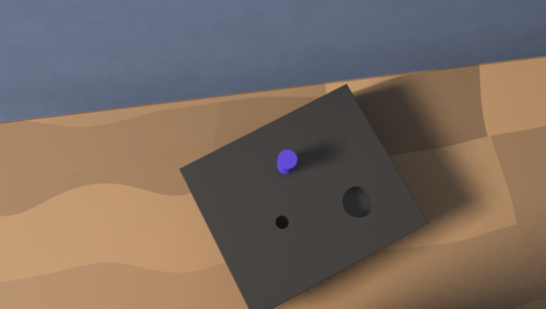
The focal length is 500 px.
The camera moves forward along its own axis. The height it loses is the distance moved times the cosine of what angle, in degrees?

approximately 12 deg

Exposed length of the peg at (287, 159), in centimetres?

approximately 1.9cm

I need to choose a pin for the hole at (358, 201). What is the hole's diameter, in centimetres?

approximately 2.0cm

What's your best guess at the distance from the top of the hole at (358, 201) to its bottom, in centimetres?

approximately 0.9cm

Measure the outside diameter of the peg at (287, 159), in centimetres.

approximately 1.2cm

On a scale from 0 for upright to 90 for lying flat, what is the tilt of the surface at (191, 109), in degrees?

approximately 90 deg

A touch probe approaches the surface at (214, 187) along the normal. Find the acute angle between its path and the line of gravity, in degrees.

approximately 0 deg

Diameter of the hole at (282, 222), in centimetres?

approximately 0.8cm

